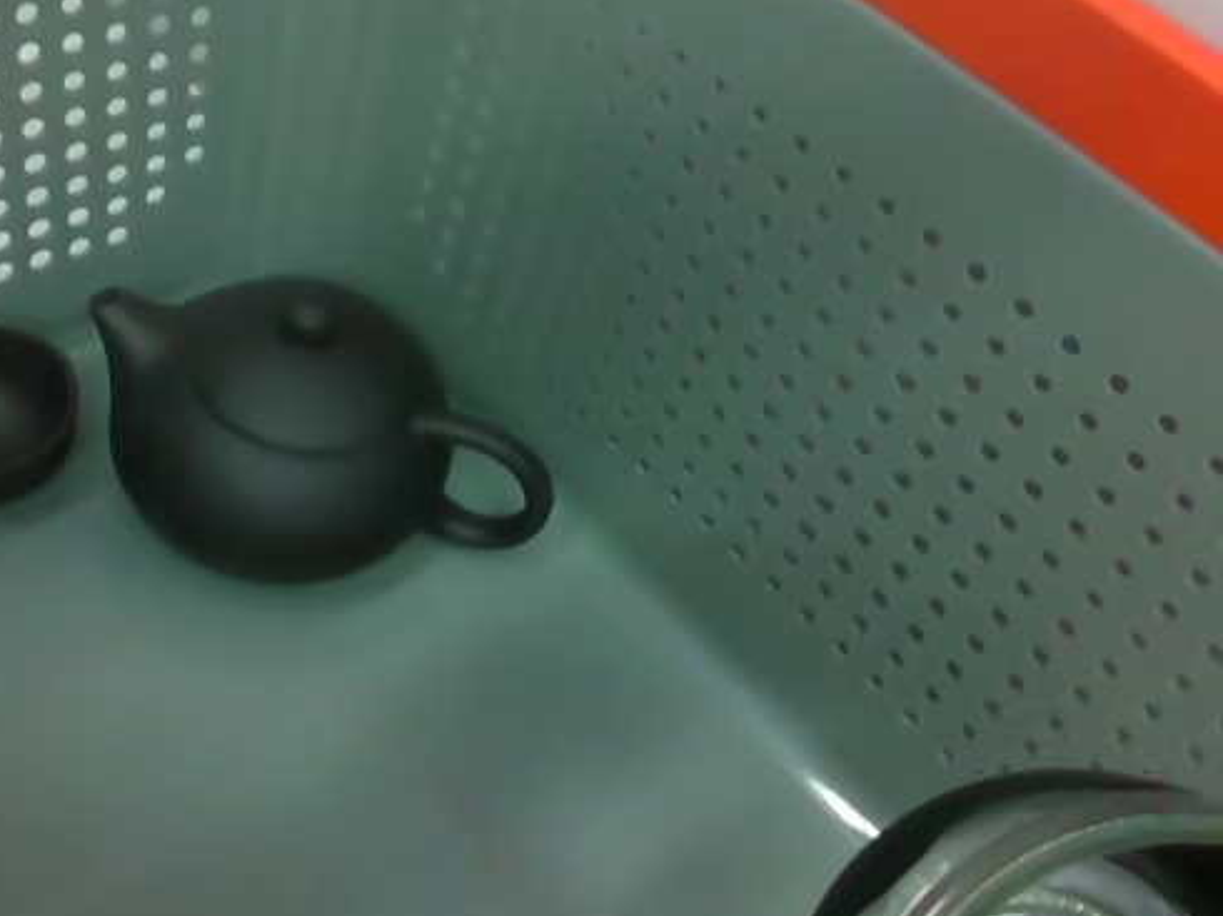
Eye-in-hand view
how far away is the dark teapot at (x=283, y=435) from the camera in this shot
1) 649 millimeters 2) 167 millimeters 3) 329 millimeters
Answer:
3
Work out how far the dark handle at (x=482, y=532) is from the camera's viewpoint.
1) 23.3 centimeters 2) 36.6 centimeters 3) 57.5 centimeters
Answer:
2
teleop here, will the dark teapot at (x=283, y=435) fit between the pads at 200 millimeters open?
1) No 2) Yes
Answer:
2
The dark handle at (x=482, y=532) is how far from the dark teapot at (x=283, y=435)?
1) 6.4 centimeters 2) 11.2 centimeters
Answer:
1
